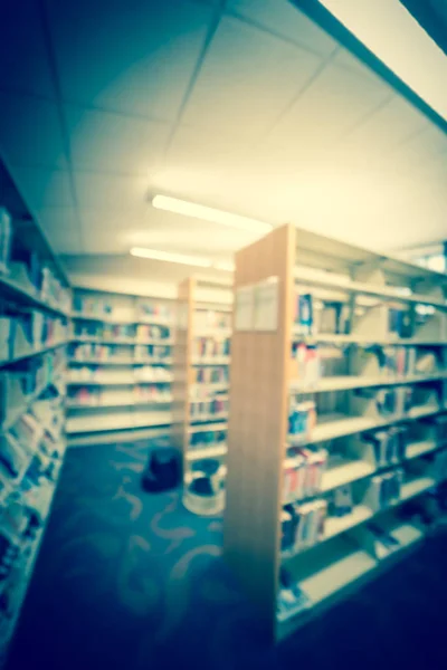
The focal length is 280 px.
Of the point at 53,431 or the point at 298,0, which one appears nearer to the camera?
the point at 298,0

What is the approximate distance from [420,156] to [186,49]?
182 centimetres

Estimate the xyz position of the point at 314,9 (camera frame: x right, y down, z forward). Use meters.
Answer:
(0.37, -1.34, 1.14)

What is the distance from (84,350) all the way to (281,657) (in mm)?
4049

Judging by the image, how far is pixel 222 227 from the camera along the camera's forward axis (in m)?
3.56

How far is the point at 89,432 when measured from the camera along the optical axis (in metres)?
4.41

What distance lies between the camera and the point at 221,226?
3518 millimetres

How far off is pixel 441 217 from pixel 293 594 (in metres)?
3.93

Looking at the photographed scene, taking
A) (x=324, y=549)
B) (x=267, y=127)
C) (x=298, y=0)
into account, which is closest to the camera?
(x=298, y=0)

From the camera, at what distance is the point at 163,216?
10.2 feet

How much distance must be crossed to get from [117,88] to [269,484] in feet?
7.81

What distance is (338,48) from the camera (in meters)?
1.26

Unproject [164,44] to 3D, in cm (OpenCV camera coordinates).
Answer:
(-26, -130, 124)

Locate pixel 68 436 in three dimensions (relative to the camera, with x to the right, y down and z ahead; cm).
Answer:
(-240, 157, 429)

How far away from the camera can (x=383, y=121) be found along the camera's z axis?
1.69 metres

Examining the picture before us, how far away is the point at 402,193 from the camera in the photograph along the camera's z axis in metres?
2.63

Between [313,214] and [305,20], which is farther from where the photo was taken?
[313,214]

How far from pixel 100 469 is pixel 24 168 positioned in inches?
131

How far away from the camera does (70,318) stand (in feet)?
14.1

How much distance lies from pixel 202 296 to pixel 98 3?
261 cm

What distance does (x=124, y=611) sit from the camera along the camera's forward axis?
178 centimetres

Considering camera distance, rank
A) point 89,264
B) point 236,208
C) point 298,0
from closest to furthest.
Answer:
point 298,0 → point 236,208 → point 89,264

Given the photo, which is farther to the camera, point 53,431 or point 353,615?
point 53,431
